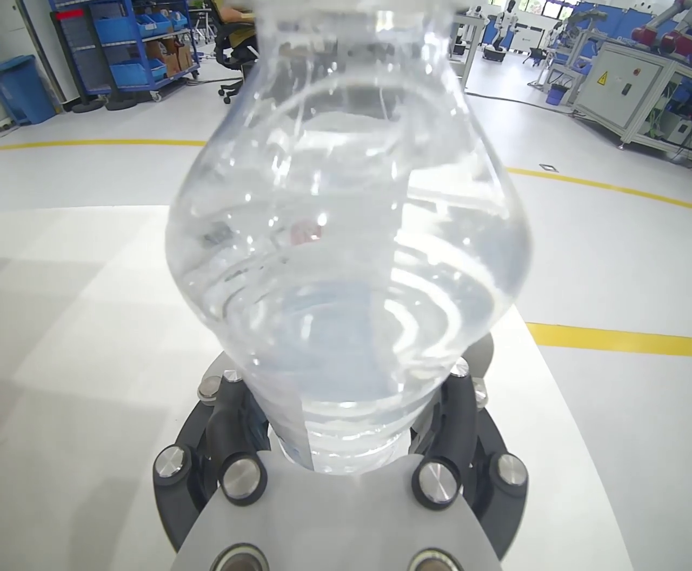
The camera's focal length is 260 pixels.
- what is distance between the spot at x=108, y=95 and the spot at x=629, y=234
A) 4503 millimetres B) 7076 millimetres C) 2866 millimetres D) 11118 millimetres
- A
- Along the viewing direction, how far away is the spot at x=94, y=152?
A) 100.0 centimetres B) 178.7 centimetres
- B
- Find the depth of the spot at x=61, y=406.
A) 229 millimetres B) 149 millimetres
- B
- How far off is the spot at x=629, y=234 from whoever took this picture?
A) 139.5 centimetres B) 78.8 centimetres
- A
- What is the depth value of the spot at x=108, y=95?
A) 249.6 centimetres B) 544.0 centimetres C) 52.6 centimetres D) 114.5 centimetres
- A
